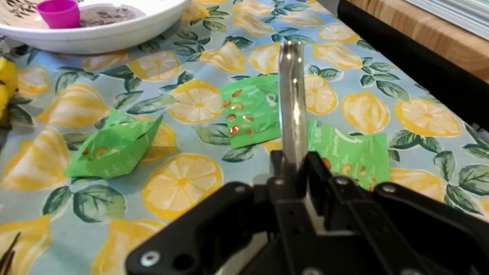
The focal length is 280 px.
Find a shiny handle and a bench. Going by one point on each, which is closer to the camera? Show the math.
Shiny handle: at (292, 102), depth ≈ 16.3 cm
Bench: at (439, 34), depth ≈ 40.9 cm
Depths: 16.3 < 40.9
Closer: shiny handle
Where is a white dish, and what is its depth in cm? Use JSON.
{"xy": [96, 42], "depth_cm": 36.9}
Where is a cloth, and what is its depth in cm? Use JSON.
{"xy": [191, 144], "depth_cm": 31.6}
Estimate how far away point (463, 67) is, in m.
0.39
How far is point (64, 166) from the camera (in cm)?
28.9
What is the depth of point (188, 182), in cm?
28.2
